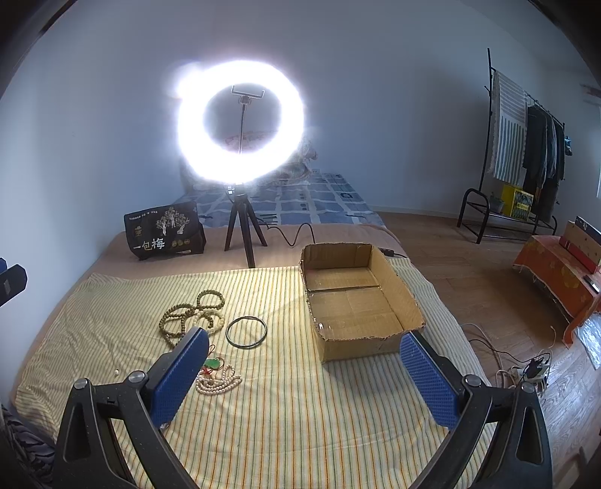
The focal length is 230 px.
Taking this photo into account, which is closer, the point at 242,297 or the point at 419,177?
the point at 242,297

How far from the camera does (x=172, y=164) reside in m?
1.051

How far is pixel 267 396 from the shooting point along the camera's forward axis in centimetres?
27.8

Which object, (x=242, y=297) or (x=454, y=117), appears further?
(x=454, y=117)

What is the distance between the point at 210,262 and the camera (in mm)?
568

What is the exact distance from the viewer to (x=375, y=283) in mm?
487

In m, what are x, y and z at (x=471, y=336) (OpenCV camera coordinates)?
(0.689, 0.306, 0.722)

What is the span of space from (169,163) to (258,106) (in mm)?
829

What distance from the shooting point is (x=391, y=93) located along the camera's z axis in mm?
1369

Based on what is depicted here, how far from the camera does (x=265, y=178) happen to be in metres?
1.256

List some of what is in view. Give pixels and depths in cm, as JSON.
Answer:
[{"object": "cardboard box", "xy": [398, 293], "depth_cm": 40.5}]

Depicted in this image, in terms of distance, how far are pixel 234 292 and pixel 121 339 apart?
0.263 meters

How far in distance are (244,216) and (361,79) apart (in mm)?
1614

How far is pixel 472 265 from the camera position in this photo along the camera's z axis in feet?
3.898

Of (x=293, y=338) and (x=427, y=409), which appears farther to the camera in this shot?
(x=293, y=338)

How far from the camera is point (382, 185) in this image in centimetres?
180.5

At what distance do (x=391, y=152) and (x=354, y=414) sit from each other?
1895 millimetres

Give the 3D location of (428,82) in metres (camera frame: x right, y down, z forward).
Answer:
(1.043, -1.474, 1.268)
